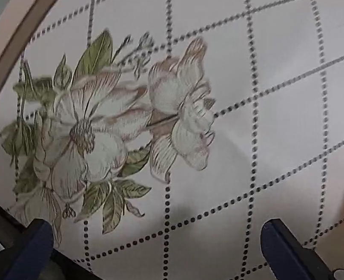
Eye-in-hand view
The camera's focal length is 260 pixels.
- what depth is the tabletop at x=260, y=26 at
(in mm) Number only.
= 162
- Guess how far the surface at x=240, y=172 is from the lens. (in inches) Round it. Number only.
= 6
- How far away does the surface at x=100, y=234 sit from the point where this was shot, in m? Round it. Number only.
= 0.17
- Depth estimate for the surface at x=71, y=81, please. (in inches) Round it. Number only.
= 7
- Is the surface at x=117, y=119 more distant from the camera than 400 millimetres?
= No
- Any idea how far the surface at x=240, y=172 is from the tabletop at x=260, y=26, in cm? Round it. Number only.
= 10
